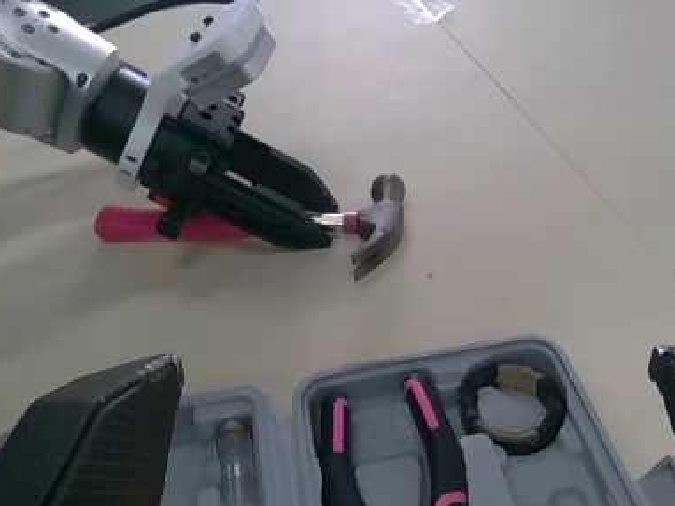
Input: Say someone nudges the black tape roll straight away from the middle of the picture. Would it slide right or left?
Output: right
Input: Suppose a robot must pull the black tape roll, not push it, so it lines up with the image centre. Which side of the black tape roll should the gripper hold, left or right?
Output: left
